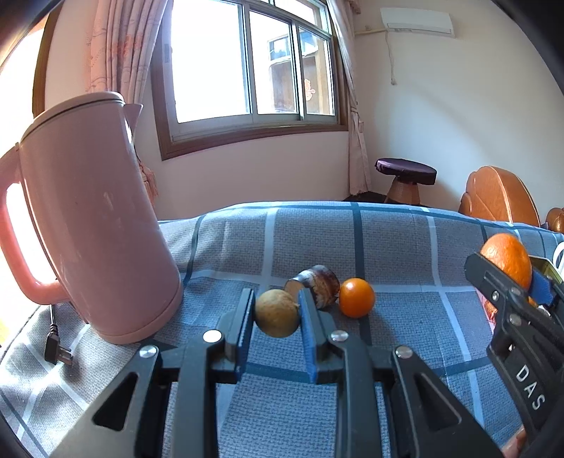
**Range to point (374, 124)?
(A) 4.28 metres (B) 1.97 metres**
(B) 1.97 metres

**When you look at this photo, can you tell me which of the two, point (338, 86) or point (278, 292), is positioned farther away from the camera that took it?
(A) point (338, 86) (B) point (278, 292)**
(A) point (338, 86)

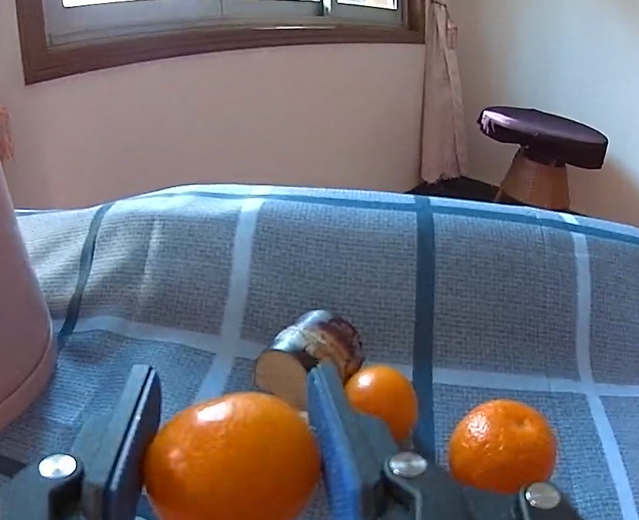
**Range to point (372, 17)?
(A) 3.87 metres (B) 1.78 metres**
(B) 1.78 metres

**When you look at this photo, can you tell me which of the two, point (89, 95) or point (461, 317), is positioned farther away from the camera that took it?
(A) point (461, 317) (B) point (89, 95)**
(B) point (89, 95)

